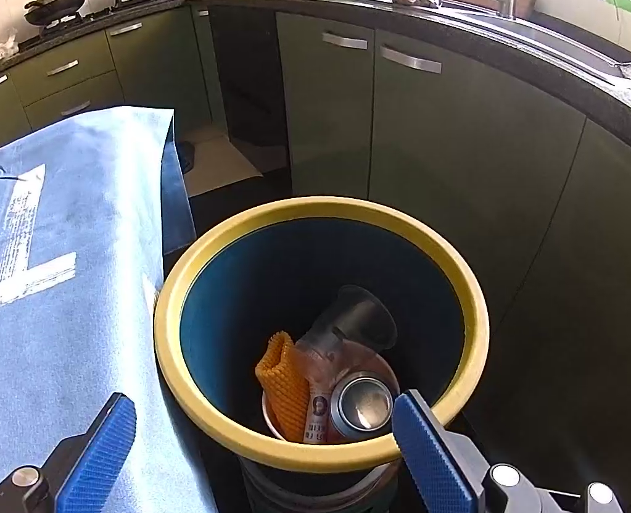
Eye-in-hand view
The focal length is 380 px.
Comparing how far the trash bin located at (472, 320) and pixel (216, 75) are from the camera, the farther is pixel (216, 75).
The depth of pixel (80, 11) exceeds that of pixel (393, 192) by 0.68 metres.
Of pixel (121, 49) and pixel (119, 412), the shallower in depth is pixel (119, 412).
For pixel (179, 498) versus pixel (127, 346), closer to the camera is pixel (179, 498).
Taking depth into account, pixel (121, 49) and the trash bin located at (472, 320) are 1.77 metres apart.
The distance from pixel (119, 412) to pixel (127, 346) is 0.10 metres.
